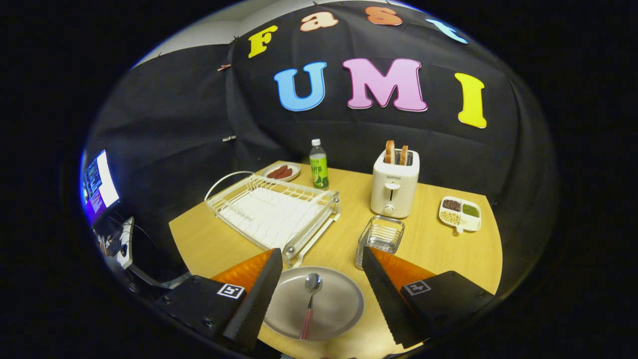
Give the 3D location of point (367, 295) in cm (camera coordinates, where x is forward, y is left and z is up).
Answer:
(23.6, -8.5, -24.1)

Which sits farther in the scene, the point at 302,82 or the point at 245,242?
the point at 302,82

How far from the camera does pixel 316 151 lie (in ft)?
1.799

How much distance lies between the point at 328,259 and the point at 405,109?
2.216 ft

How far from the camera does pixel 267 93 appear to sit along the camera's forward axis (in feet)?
2.557

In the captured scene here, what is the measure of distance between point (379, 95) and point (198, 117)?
110.4cm

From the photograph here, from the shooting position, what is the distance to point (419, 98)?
484 millimetres

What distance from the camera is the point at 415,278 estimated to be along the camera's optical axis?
0.078 m

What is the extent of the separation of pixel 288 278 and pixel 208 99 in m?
1.268

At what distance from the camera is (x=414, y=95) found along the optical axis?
487mm

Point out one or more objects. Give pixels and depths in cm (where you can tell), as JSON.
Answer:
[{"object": "green-labelled bottle", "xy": [319, 164], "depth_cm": 56.1}, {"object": "small clear wire basket", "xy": [379, 238]}, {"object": "lit screen", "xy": [99, 187]}, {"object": "spoon", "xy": [310, 299], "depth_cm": 24.0}, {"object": "wooden table", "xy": [448, 249], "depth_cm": 28.1}, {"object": "white toaster", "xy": [394, 186], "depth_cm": 36.8}]

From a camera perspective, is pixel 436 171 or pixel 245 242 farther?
pixel 436 171

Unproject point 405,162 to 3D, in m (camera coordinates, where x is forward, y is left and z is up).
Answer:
(0.404, -0.226, 0.073)

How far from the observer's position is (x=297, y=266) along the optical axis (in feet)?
1.072

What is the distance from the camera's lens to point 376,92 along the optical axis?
55.1 centimetres

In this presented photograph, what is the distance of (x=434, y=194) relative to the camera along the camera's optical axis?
506mm

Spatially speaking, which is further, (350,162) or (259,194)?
(350,162)

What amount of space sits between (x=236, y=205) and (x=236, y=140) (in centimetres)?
76.4
